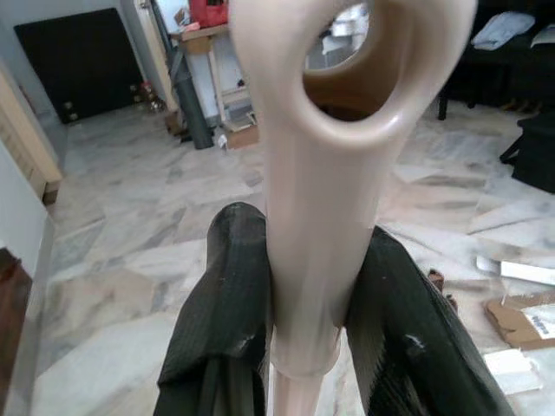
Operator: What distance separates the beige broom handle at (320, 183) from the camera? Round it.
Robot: 2 inches
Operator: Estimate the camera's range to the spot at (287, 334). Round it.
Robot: 3 inches
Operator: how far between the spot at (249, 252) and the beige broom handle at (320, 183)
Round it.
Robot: 1 inch
